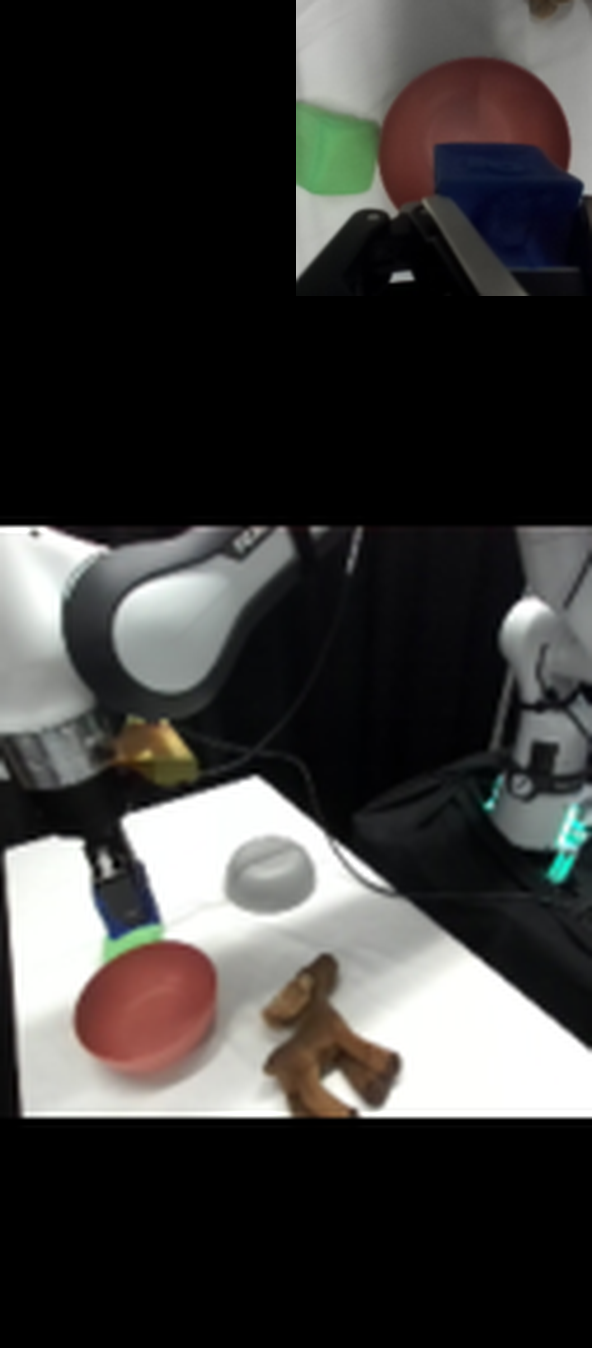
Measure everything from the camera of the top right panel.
**In three-dimensional space, how far apart are the small solid deep-blue cube located at column 507, row 200 and the small green block located at column 328, row 148 in millimeters?**
221

**Depth to the small green block located at column 328, row 148, please. In millimeters, please.**
295

**How far back from the lens is the small solid deep-blue cube located at column 507, row 200 in millimeters?**
119

**what depth is the point at column 318, row 168 at
In millimeters, please.**
300

**If I'm looking through this camera, how far away is the point at column 318, row 51 in millimeters?**
316

**How far off is the point at column 423, row 56 from the point at column 512, row 82 in millimeters?**
95

